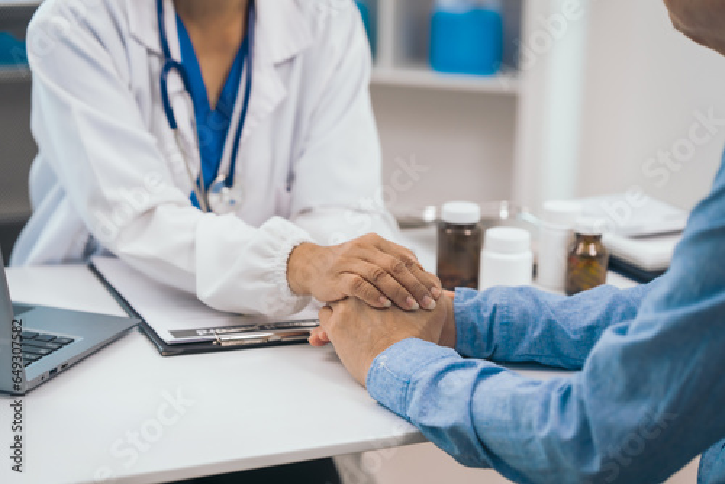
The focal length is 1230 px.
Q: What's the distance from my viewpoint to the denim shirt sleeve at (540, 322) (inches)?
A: It's roughly 52.9 in from the lens.
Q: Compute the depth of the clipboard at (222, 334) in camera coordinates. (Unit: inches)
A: 54.6 in from the camera.
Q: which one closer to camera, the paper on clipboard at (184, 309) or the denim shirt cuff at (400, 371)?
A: It's the denim shirt cuff.
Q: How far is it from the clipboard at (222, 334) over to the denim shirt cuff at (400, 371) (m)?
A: The distance is about 0.250 m.
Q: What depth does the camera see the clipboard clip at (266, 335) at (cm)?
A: The camera is 139.1 cm from the clipboard clip at (266, 335).
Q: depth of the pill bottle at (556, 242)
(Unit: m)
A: It's roughly 1.574 m from the lens.
